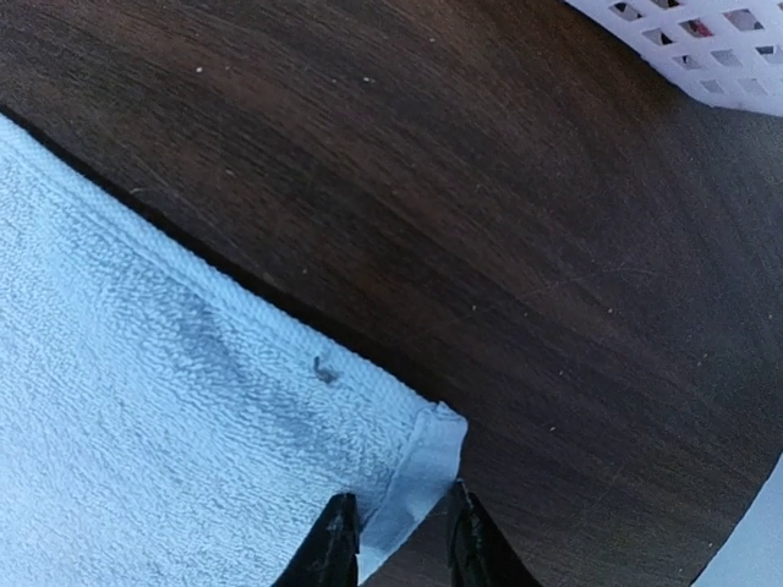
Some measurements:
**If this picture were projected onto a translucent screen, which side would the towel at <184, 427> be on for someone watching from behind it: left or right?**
right

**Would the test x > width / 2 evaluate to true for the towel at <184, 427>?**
no

